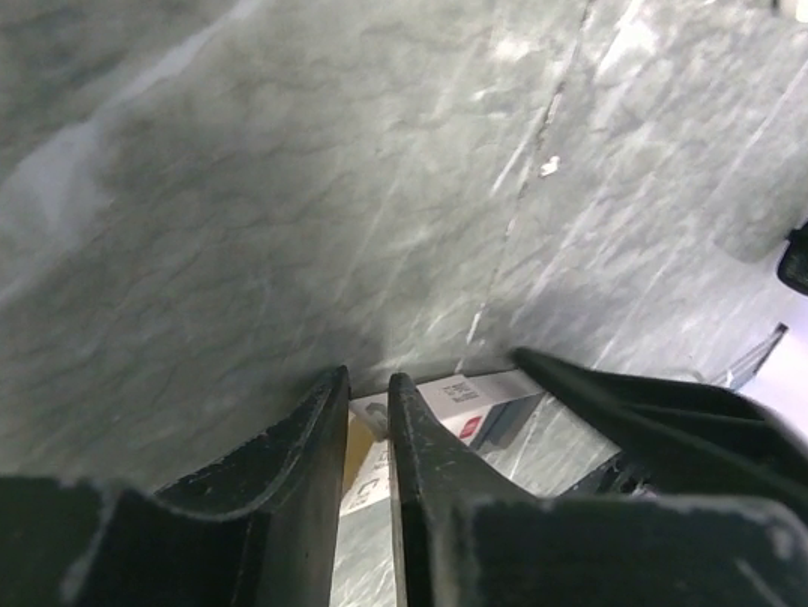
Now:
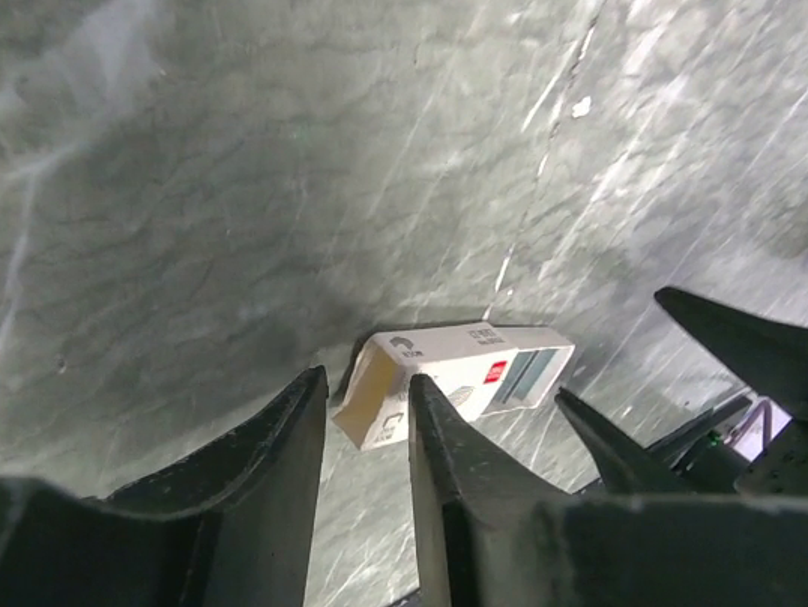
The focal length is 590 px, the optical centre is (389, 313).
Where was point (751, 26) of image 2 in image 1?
[716, 68]
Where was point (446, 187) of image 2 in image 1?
[415, 260]
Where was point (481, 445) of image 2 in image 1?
on the gripper
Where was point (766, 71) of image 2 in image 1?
[730, 105]
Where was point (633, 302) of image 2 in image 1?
[604, 329]
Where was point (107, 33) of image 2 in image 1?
[45, 174]
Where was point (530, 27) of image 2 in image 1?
[497, 101]
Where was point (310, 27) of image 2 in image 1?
[266, 135]
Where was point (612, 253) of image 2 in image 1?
[582, 290]
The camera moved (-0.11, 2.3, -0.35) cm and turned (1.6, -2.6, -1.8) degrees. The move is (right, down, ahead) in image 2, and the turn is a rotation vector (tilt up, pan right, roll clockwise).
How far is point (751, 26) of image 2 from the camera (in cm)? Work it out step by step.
Match in image 1: (716, 68)
Lens distortion: small
Without the rotation = (716, 68) rotated by (-1.6, 2.6, 1.8) degrees = (756, 92)
Parallax in y = 92 − 26 = 66 px
Pixels from centre = 92 − 313 = -221 px
Depth = (focal length × move down − pixels from centre × move ahead) / parallax = (590 × 2.3 − (-221) × (-0.35)) / 66 = (1357 − 77.35) / 66 = 1279.65 / 66 = 19.4 cm
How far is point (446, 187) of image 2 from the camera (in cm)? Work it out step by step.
Match in image 1: (415, 260)
Lens distortion: small
Without the rotation = (415, 260) rotated by (-1.6, 2.6, 1.8) degrees = (443, 278)
Parallax in y = 278 − 187 = 91 px
Pixels from centre = 278 − 313 = -35 px
Depth = (focal length × move down − pixels from centre × move ahead) / parallax = (590 × 2.3 − (-35) × (-0.35)) / 91 = (1357 − 12.25) / 91 = 1344.75 / 91 = 14.8 cm
